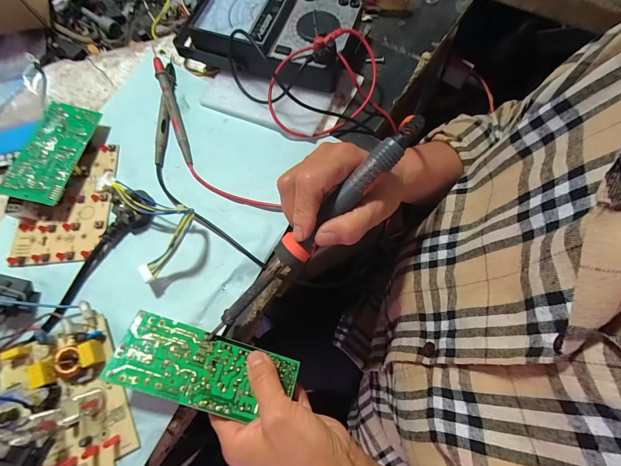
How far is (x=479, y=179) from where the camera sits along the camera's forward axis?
28.6 cm

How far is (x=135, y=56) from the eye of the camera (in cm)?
36.1

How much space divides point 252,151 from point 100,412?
26.6cm

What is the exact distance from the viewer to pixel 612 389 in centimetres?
14.8

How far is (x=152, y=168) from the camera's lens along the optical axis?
0.32 meters

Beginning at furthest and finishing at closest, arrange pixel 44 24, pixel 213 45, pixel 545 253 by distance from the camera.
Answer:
pixel 44 24 > pixel 213 45 > pixel 545 253

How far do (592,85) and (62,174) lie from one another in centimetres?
43.4

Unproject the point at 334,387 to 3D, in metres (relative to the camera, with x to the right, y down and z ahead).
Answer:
(0.044, 0.287, 0.580)

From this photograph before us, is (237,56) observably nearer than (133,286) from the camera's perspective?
No

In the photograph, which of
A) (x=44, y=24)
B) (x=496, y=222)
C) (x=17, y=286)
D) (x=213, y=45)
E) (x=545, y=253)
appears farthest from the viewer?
(x=44, y=24)

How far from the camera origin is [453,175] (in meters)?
0.31

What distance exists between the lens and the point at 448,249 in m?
0.28

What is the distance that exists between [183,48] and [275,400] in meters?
0.36

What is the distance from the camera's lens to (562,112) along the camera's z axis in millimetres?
217

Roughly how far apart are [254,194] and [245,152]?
51 mm

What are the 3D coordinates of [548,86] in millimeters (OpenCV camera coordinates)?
(181, -112, 238)

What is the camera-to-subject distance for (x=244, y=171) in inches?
12.76

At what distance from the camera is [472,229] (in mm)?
265

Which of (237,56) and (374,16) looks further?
(374,16)

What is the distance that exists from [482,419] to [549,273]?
10.9 centimetres

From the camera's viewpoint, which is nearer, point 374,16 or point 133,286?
point 133,286

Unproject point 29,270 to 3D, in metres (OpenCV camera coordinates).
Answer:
(-0.265, 0.035, 0.294)

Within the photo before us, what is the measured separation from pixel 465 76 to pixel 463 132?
0.32m
